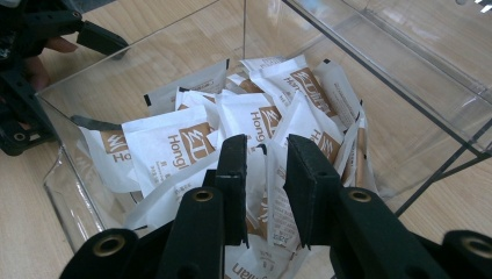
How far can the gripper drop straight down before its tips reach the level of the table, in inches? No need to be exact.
roughly 4 in
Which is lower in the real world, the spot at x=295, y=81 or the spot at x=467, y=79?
the spot at x=467, y=79
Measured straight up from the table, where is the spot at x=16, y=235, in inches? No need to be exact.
roughly 0 in
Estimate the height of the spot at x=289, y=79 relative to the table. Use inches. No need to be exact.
roughly 2 in
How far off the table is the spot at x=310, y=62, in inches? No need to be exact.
roughly 2 in
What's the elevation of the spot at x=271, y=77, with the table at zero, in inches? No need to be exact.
roughly 2 in
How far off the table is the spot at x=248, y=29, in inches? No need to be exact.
roughly 3 in
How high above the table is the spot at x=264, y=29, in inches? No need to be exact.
roughly 3 in
